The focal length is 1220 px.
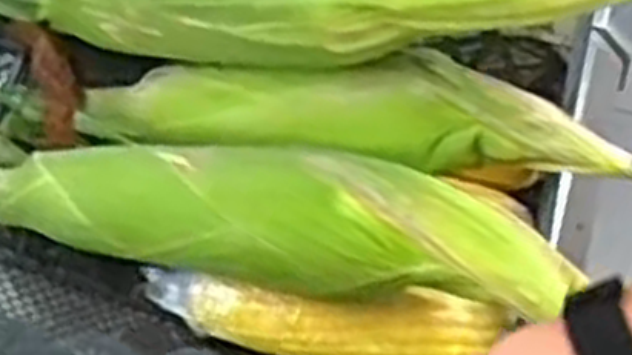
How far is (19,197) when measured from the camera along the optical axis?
0.70 metres

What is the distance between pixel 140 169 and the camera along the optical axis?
67.9 cm

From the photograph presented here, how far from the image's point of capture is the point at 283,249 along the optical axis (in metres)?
0.66

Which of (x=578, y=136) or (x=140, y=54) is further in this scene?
(x=140, y=54)

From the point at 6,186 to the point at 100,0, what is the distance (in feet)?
0.40

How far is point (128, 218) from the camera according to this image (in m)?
0.67

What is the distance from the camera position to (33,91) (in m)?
0.74

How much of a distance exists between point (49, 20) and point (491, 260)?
315 mm

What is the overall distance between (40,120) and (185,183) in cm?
11.7

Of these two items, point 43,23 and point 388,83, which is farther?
point 43,23

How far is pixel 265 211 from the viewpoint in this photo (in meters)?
0.66

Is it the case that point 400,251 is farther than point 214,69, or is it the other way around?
point 214,69

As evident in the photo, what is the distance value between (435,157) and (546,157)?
0.06 meters

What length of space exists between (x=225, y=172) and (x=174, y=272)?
0.252 ft

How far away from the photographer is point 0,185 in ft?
2.31

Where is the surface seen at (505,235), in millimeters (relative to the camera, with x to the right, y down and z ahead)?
(99, 31, 641)

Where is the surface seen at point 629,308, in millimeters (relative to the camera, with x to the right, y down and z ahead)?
(108, 45, 419)

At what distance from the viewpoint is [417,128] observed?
692 millimetres

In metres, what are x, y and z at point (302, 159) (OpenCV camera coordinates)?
(-0.008, -0.010, 0.674)

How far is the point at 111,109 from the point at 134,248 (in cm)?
10.8

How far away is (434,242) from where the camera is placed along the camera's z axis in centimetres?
64.2
